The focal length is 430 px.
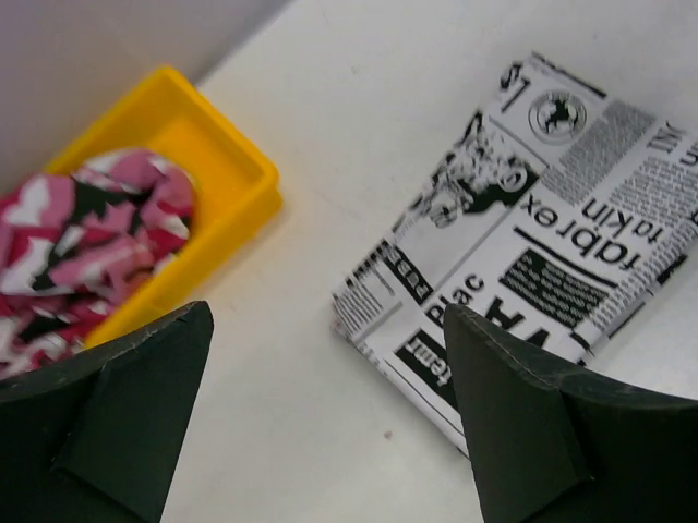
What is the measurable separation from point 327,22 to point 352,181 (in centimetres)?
24.7

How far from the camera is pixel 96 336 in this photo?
395 mm

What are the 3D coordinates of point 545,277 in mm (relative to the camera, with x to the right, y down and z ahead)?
(166, 9, 345)

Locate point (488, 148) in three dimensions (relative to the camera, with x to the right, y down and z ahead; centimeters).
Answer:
(12.9, -10.3, 37.5)

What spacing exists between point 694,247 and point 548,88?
179mm

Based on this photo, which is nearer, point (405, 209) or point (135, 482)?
point (135, 482)

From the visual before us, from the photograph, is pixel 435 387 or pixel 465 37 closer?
pixel 435 387

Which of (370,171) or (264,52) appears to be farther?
(264,52)

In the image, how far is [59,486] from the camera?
73 millimetres

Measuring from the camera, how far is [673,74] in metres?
0.401

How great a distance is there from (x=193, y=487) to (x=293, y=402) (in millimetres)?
122

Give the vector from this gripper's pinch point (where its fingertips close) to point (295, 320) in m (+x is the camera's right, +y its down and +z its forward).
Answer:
(-0.039, 0.037, 0.272)

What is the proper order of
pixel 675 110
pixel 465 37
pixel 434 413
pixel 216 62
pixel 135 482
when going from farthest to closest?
pixel 216 62 → pixel 465 37 → pixel 675 110 → pixel 434 413 → pixel 135 482

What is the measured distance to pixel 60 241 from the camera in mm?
427

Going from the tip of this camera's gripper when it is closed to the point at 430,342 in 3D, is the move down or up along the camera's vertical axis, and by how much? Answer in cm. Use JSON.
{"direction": "down", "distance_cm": 4.6}

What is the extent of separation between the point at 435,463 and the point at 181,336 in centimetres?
28.8

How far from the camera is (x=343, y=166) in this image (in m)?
0.468

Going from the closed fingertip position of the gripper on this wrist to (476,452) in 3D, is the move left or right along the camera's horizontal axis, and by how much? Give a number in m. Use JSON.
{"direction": "right", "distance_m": 0.042}

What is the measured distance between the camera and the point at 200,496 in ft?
1.272

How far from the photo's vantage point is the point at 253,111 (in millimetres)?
532

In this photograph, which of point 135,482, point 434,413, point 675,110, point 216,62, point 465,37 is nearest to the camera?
point 135,482

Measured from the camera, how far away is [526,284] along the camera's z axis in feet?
1.135

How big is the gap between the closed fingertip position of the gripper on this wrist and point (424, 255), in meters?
0.229

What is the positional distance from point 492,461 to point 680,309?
1.078 feet

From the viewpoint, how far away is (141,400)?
10.0 cm

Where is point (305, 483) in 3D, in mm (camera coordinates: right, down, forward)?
(-30, 187, 367)

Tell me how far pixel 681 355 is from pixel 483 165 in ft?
0.699
